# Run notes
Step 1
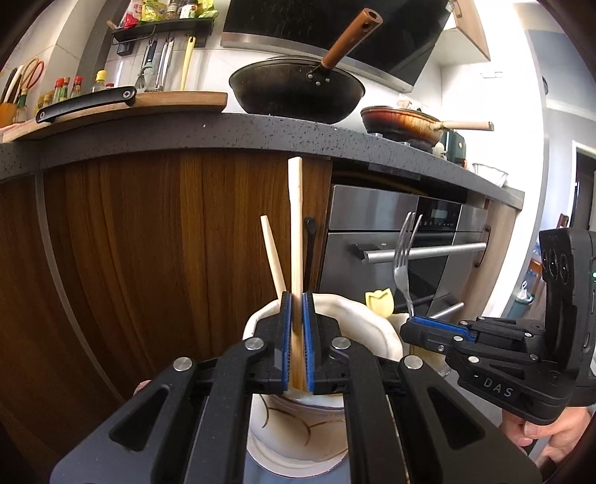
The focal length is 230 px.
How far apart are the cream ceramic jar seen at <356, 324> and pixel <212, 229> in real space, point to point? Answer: approx 24.1 cm
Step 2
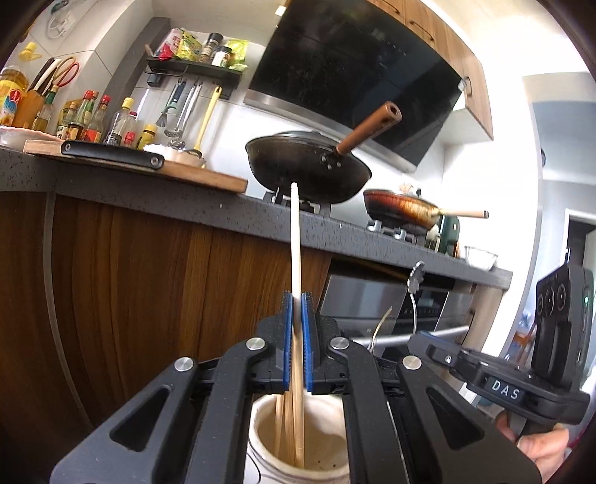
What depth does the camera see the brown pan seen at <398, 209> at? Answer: Somewhere near 70.6 cm.
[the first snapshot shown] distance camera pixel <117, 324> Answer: Pixel <117, 324> sits about 29.5 cm away.
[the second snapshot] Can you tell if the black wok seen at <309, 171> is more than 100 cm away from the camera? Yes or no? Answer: no
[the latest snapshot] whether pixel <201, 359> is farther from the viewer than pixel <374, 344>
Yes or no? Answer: no
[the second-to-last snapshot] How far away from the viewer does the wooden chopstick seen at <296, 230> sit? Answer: About 12.8 cm from the camera.
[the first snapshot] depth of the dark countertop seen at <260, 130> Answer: It's roughly 25.0 cm from the lens.
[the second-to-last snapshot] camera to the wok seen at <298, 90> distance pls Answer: It's about 41.2 cm away.
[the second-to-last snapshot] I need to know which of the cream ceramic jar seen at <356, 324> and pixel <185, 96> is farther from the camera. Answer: Pixel <185, 96> is further away.
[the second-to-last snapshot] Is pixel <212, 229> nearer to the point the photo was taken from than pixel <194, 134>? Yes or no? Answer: no
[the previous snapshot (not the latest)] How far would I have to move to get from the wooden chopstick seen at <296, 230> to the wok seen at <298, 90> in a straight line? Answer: About 42.9 cm, straight-line.
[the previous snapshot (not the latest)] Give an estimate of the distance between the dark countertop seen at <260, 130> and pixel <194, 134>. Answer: 7.9 cm
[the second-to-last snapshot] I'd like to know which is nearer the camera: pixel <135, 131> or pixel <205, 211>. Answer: It looks like pixel <135, 131> is nearer.
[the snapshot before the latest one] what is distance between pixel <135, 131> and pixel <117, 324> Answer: Around 31.7 cm, point to point.
